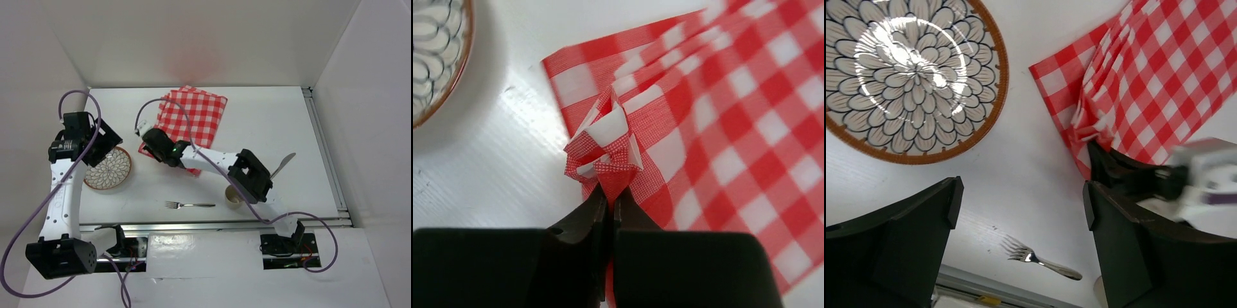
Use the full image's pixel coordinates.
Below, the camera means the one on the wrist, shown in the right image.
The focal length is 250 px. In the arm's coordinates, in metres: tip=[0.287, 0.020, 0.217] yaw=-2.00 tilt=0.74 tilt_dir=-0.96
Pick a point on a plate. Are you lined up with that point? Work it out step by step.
Plate: at (909, 77)
Going straight down, the gripper lands at: (965, 135)
Error right in the image ≈ -0.056 m
Error up in the image ≈ 0.067 m
Image right, in the arm's axes = (cos(yaw), sin(yaw)) = (cos(-2.00), sin(-2.00)) = (-0.416, -0.909)
Image up, in the arm's axes = (-sin(yaw), cos(yaw)) = (0.909, -0.416)
Move = error right × image right + error up × image up = -0.056 × (-0.416, -0.909) + 0.067 × (0.909, -0.416) = (0.084, 0.023) m
Target = tip + move = (0.287, 0.020) + (0.084, 0.023) = (0.371, 0.043) m
Length of the move = √(0.084² + 0.023²) = 0.087 m
Lined up (within 0.02 m)? 0.087 ≥ 0.02, so no
